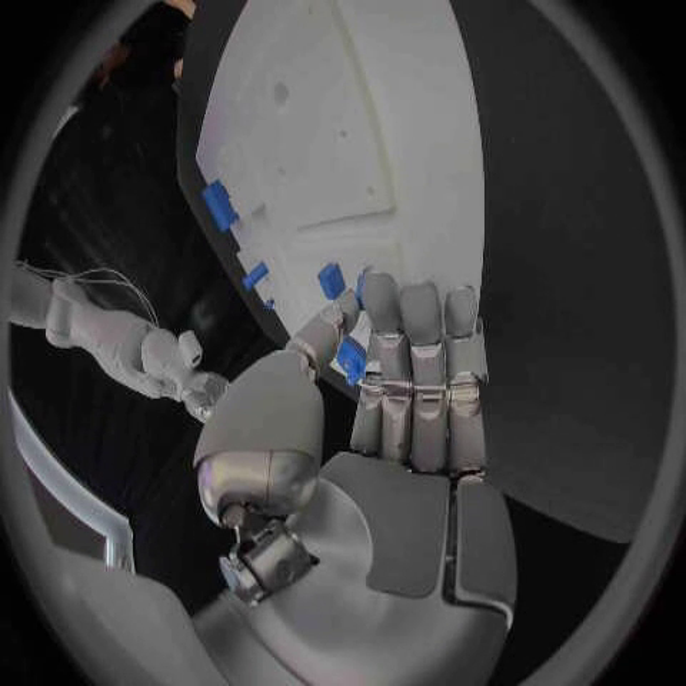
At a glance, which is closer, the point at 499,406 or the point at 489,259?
the point at 489,259

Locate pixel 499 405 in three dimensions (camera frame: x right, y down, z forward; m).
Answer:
(0.141, 0.044, 0.142)

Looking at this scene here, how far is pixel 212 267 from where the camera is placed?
543mm

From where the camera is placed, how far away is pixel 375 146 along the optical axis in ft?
0.26

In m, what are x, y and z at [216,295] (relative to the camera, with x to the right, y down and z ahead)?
(-0.433, -0.135, 0.576)

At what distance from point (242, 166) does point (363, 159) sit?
5.79 inches

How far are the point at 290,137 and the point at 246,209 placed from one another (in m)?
0.11

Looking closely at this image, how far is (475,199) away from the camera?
70mm

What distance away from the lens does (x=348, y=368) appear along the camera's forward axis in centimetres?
25.1

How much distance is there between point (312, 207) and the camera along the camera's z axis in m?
0.13

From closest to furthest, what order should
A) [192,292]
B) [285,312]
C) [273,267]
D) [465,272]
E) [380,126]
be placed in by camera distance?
1. [380,126]
2. [465,272]
3. [273,267]
4. [285,312]
5. [192,292]

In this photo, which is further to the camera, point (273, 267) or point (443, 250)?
point (273, 267)

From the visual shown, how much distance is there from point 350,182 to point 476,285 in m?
0.09

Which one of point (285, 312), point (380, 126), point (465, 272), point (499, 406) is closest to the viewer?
point (380, 126)

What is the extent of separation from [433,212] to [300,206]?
0.10m

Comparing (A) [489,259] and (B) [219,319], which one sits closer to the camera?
(A) [489,259]

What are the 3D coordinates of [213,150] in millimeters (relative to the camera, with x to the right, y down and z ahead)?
(-176, -210, 179)

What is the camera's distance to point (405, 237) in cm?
10.9

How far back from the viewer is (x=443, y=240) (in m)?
0.09

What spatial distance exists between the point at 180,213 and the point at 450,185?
728mm

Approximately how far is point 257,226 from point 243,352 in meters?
0.57

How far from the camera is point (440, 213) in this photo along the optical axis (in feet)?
0.28

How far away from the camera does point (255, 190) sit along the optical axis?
0.550 feet
